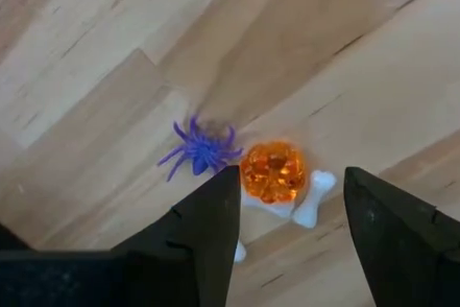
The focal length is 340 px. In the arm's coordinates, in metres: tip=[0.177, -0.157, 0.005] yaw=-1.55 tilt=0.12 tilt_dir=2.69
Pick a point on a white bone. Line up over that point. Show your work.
White bone: at (310, 201)
Where the gripper would land: (293, 160)
Gap right in the picture ≈ 0.008 m
Gap up in the picture ≈ -0.022 m
Picture right, in the arm's axes = (cos(yaw), sin(yaw)) = (cos(-1.55), sin(-1.55)) = (0.021, -1.000)
Picture up, in the arm's axes = (-sin(yaw), cos(yaw)) = (1.000, 0.021)
Move = gap right × picture right + gap up × picture up = 0.008 × (0.021, -1.000) + (-0.022) × (1.000, 0.021) = (-0.022, -0.008) m
Target = tip + move = (0.177, -0.157) + (-0.022, -0.008) = (0.155, -0.165) m
Distance to move = √((-0.022)² + (-0.008)²) = 0.023 m
Lined up before moving (within 0.02 m)? 0.023 ≥ 0.02, so no
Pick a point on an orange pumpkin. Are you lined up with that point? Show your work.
Orange pumpkin: at (273, 171)
Where the gripper would land: (293, 160)
Gap right in the picture ≈ -0.007 m
Gap up in the picture ≈ -0.005 m
Picture right, in the arm's axes = (cos(yaw), sin(yaw)) = (cos(-1.55), sin(-1.55)) = (0.021, -1.000)
Picture up, in the arm's axes = (-sin(yaw), cos(yaw)) = (1.000, 0.021)
Move = gap right × picture right + gap up × picture up = -0.007 × (0.021, -1.000) + (-0.005) × (1.000, 0.021) = (-0.005, 0.007) m
Target = tip + move = (0.177, -0.157) + (-0.005, 0.007) = (0.172, -0.150) m
Distance to move = √((-0.005)² + 0.007²) = 0.009 m
Lined up (within 0.02 m)? 0.009 < 0.02, so yes
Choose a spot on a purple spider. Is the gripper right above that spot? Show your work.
Purple spider: at (199, 149)
Where the gripper would land: (293, 160)
Gap right in the picture ≈ -0.035 m
Gap up in the picture ≈ 0.001 m
Picture right, in the arm's axes = (cos(yaw), sin(yaw)) = (cos(-1.55), sin(-1.55)) = (0.021, -1.000)
Picture up, in the arm's axes = (-sin(yaw), cos(yaw)) = (1.000, 0.021)
Move = gap right × picture right + gap up × picture up = -0.035 × (0.021, -1.000) + 0.001 × (1.000, 0.021) = (0.000, 0.035) m
Target = tip + move = (0.177, -0.157) + (0.000, 0.035) = (0.177, -0.122) m
Distance to move = √(0.000² + 0.035²) = 0.035 m
Lined up (within 0.02 m)? 0.035 ≥ 0.02, so no
